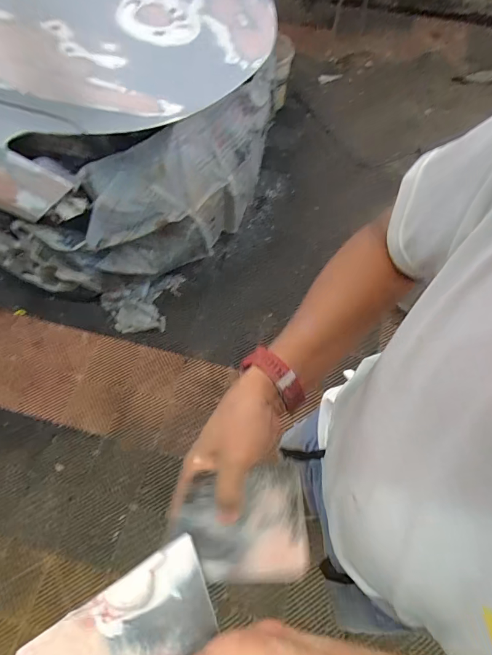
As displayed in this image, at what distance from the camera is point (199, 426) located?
1.446 meters

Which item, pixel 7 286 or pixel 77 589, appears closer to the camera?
pixel 77 589

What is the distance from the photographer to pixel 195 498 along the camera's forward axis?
326mm

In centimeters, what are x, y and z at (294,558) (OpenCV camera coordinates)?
(4.7, 22.4, 35.1)

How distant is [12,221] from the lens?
1.191 meters

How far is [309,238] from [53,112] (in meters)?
1.231

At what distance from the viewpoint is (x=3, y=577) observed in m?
1.213

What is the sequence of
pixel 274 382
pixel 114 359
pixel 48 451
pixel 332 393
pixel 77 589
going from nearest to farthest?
pixel 274 382 < pixel 332 393 < pixel 77 589 < pixel 48 451 < pixel 114 359

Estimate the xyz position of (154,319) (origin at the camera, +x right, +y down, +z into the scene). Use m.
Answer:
(-0.403, -0.037, 1.597)

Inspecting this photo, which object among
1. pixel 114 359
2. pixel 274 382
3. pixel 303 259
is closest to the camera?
pixel 274 382

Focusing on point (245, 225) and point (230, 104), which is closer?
point (230, 104)

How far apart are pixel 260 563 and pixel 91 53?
1322 millimetres

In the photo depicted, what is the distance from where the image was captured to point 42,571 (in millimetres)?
1215

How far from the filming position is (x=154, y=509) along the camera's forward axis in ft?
4.277

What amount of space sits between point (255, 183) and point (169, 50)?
0.834m

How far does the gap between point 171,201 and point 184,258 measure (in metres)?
0.345

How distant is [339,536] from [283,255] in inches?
60.15

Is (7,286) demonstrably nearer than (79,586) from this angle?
No

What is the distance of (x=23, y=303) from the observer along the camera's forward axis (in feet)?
6.705

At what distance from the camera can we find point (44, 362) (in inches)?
61.87

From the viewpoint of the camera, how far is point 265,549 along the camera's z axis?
1.140 feet

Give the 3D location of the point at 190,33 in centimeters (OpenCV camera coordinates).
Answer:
(-17.6, -94.1, 115.6)

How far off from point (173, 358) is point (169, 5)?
1.237 metres
